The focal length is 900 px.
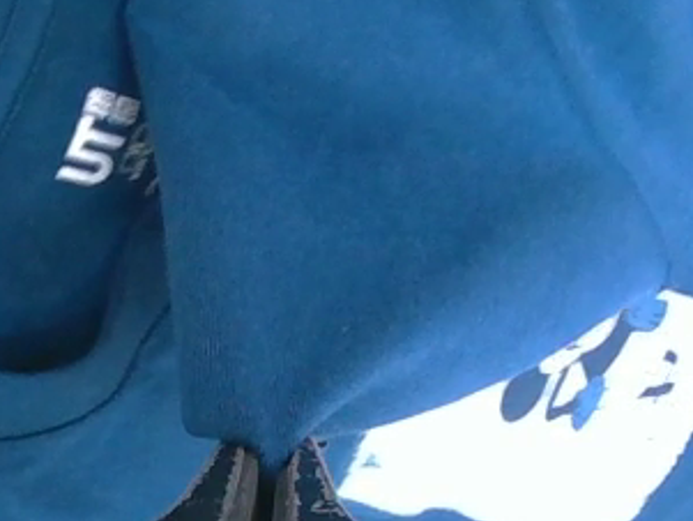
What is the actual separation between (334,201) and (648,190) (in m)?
0.14

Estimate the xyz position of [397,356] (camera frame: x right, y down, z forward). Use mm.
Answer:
(10, 19, 180)

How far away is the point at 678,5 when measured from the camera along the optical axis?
0.28 m

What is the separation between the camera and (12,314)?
0.688ft

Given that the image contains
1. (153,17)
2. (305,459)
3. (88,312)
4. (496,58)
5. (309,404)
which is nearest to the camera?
(305,459)

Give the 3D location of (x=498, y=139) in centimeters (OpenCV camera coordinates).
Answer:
(3.9, -3.1, 23.7)

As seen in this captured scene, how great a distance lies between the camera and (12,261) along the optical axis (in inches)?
8.06

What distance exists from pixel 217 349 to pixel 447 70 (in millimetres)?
109

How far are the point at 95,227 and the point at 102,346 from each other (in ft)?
0.10

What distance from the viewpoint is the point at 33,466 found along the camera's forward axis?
0.736 ft

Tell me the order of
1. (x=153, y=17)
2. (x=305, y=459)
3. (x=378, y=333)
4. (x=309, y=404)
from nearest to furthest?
(x=305, y=459) → (x=309, y=404) → (x=378, y=333) → (x=153, y=17)

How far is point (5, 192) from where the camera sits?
7.78 inches

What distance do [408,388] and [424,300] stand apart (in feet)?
0.06

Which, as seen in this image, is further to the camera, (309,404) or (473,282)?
(473,282)

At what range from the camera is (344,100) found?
0.22m

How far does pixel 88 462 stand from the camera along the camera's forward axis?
233 mm

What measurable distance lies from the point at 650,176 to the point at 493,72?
82mm

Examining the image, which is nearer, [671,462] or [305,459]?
[305,459]

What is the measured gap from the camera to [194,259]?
0.560 feet

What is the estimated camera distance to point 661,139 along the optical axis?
294 mm

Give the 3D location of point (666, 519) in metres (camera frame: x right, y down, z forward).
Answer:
(0.152, 0.123, 0.423)

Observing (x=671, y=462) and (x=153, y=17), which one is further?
(x=671, y=462)

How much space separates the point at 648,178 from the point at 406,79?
0.356 ft
